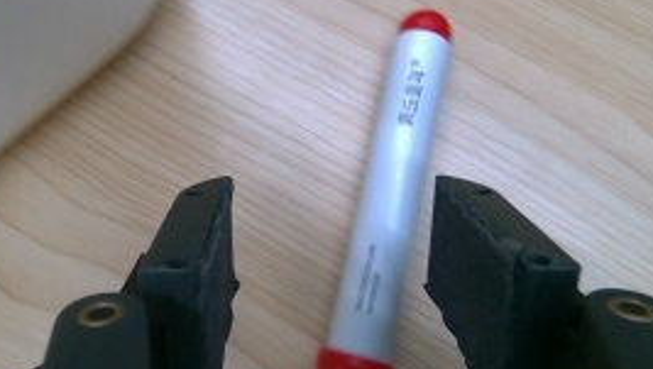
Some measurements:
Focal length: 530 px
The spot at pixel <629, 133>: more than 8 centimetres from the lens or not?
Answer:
yep
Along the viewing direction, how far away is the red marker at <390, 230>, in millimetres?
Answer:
130 millimetres
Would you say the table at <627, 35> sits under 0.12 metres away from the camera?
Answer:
nope
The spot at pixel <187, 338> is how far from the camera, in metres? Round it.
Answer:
0.07 metres
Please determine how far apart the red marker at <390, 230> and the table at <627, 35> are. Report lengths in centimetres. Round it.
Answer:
9 centimetres
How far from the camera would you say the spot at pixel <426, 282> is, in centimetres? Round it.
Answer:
13 centimetres
